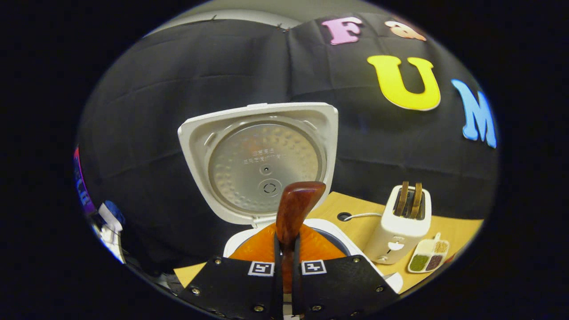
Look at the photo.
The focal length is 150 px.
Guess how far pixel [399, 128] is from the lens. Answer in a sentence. I'd estimate 430 mm.
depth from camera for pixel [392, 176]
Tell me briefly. Looks like 499 mm.
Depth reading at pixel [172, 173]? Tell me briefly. Depth: 624 mm.
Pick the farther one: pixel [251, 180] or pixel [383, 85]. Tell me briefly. pixel [383, 85]
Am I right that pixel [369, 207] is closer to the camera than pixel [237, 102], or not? yep
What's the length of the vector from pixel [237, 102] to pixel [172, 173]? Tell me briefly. About 605 mm.
